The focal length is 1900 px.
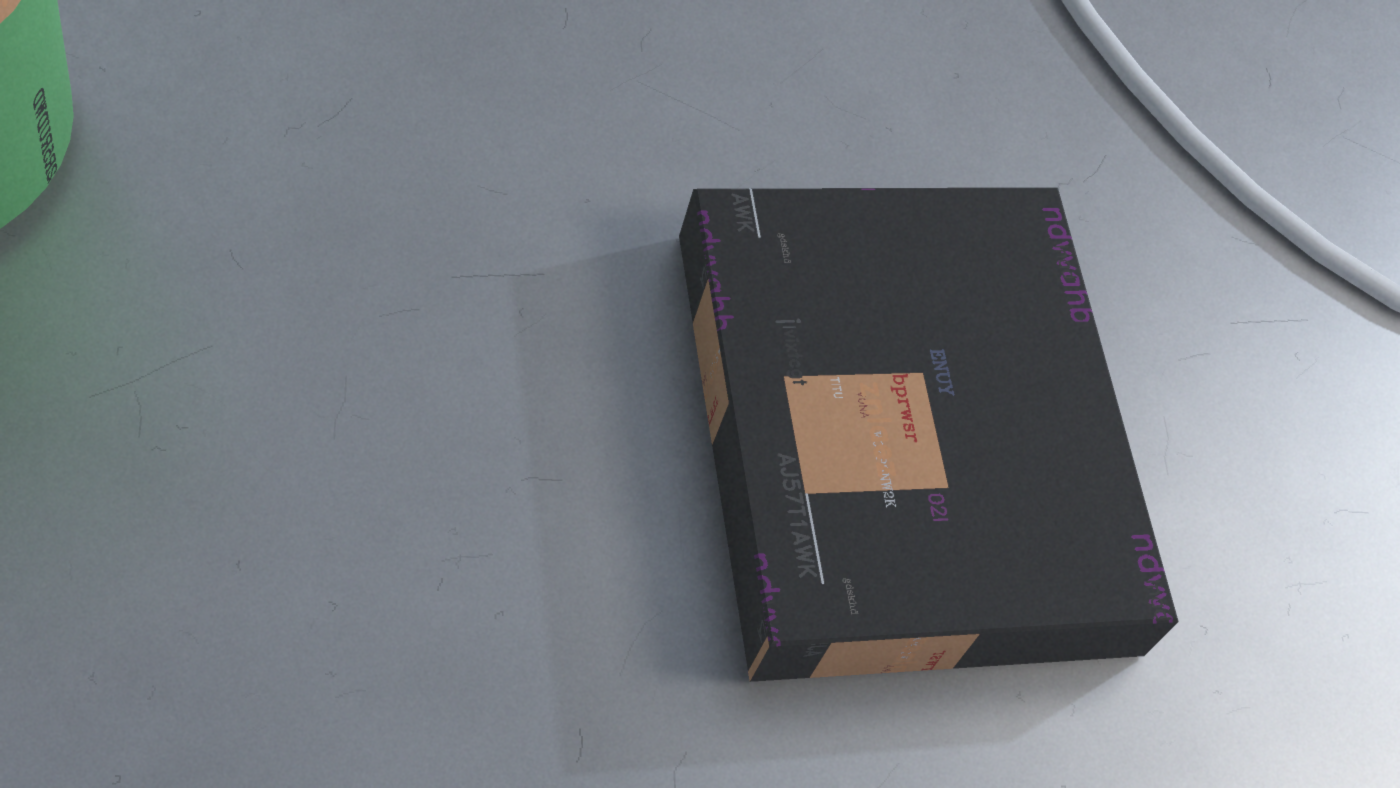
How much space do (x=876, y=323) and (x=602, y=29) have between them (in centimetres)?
12.1

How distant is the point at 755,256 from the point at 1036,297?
7.0 cm

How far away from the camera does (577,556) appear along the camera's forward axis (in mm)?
430

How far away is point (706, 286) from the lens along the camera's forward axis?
0.45 m

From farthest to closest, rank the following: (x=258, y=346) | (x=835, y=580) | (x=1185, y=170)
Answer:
(x=1185, y=170)
(x=258, y=346)
(x=835, y=580)

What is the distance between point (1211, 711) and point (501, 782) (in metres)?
0.17

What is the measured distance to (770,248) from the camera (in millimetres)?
456

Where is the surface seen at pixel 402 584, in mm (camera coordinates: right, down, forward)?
(-66, 42, 419)

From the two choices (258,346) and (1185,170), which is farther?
(1185,170)

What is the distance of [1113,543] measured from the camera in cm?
43.2

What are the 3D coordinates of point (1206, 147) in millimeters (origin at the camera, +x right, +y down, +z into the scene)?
(138, -67, 520)

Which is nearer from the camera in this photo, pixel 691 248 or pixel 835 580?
pixel 835 580

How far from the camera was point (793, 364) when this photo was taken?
0.44 metres

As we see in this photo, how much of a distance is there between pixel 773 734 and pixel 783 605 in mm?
30

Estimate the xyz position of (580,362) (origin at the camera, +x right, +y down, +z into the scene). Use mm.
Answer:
(-29, -8, 456)

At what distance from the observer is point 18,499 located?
412 mm

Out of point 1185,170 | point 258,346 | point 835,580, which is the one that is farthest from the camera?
point 1185,170

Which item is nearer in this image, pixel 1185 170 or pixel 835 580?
pixel 835 580

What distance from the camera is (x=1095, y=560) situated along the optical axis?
429 millimetres

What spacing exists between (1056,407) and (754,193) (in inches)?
3.51

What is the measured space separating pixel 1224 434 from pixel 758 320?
12.7 cm

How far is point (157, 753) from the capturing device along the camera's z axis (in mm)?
390

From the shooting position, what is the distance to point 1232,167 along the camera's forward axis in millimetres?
517
